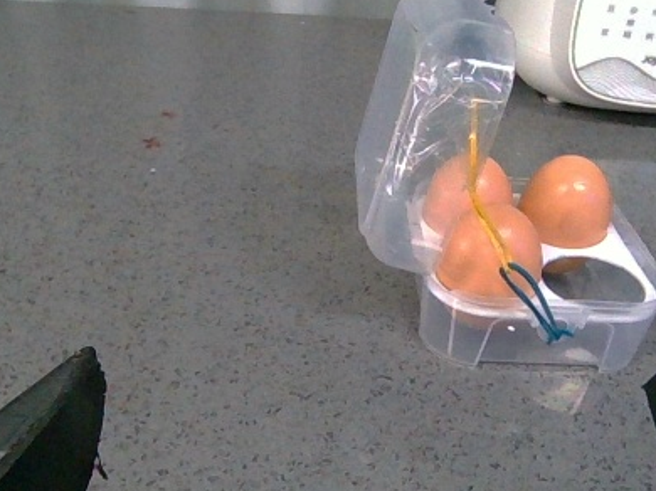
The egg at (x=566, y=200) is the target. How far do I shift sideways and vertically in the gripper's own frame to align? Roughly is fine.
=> Right 99 mm; down 64 mm.
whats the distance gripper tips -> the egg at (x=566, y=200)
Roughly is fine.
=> Approximately 215 mm.
